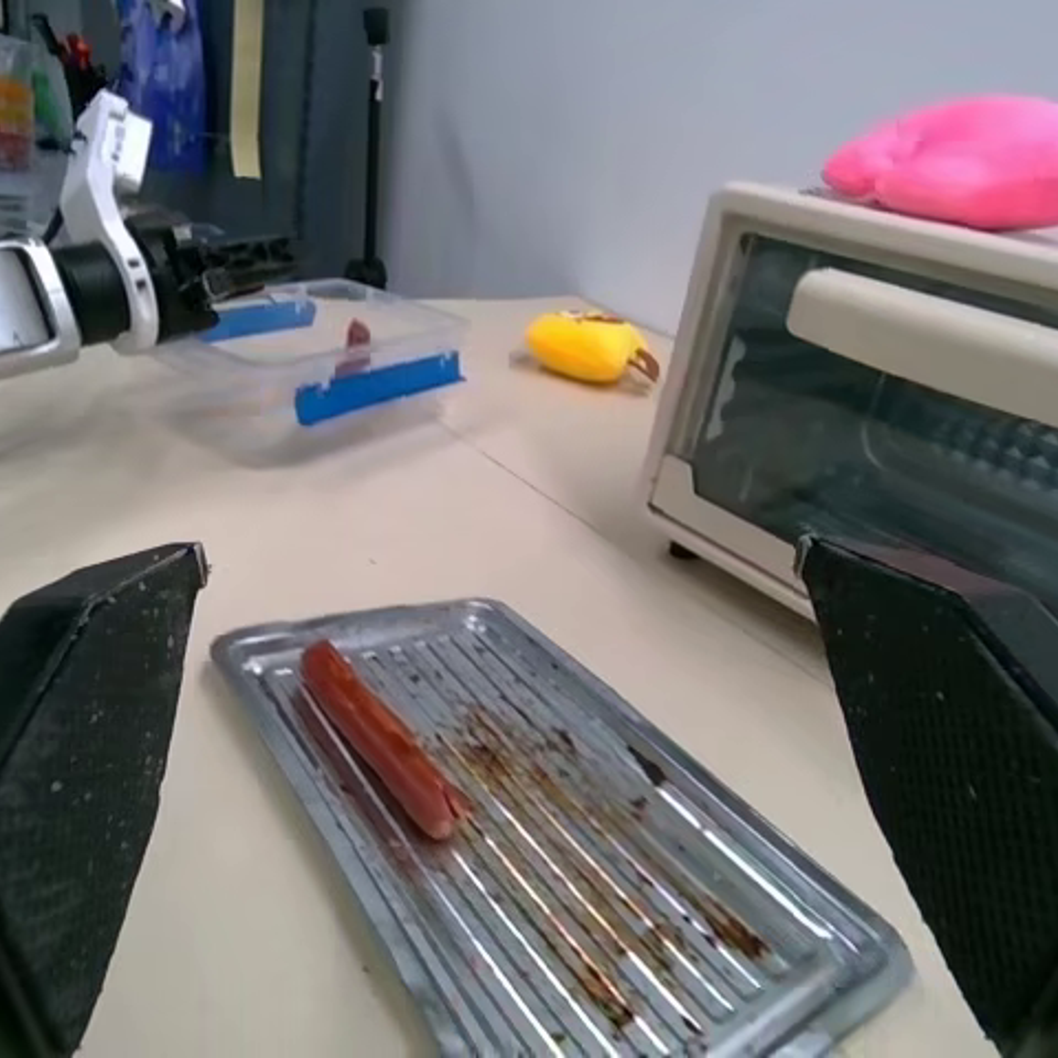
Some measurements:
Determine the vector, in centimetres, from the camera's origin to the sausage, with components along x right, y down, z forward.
(-3.6, 6.4, 30.0)

